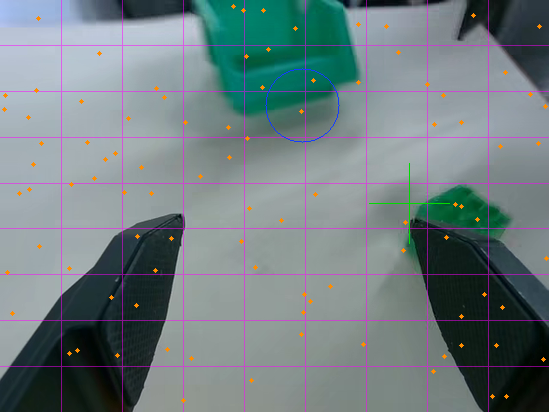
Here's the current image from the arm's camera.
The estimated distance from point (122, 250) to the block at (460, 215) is 7.7 inches.
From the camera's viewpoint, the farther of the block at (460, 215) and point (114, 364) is the block at (460, 215).
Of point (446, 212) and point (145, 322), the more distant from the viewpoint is point (446, 212).
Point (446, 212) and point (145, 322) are 7.5 inches apart.
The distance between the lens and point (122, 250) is 2.8 inches.
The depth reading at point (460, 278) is 3.0 inches.
